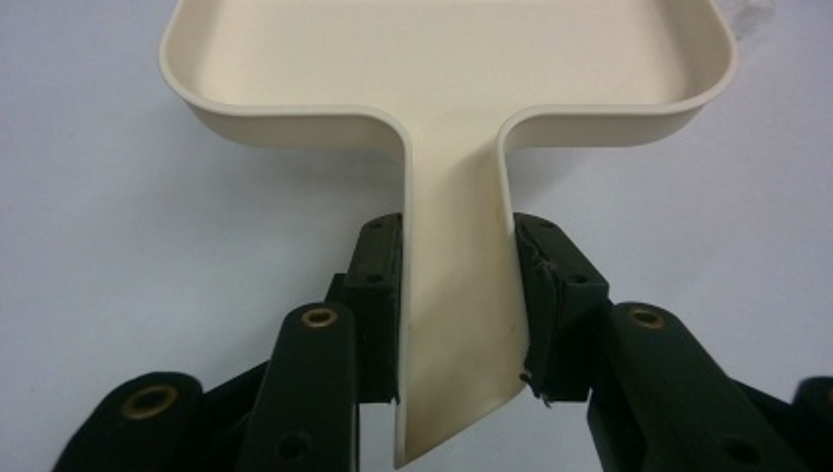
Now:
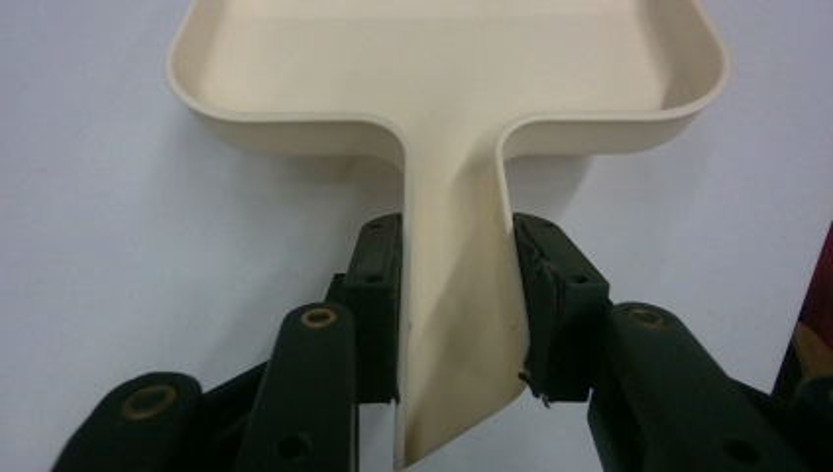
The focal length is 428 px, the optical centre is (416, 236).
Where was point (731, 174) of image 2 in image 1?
[818, 293]
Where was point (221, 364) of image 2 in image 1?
hidden
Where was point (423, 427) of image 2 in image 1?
moved
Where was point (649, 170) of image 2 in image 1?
[740, 268]
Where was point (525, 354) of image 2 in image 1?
on the gripper
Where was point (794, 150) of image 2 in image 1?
out of view
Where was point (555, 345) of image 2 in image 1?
on the gripper
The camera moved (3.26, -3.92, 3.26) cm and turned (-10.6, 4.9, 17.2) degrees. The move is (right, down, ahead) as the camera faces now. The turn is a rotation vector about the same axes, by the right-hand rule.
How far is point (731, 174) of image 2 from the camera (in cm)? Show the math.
Same point in image 1: (818, 293)
Lens distortion: small
Without the rotation = (818, 293) rotated by (10.6, -4.9, -17.2) degrees = (748, 104)
Parallax in y = 104 - 174 = -70 px
Pixels from centre = 104 - 236 = -132 px
Depth = (focal length × move down - pixels from centre × move ahead) / parallax = (428 × (-3.92) - (-132) × 3.26) / (-70) = (-1677.76 - (-430.32)) / (-70) = -1247.44 / (-70) = 17.8 cm
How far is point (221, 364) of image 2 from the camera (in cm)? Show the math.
Same point in image 1: hidden, so can't triangulate
Depth by eye ≈ 15.7 cm
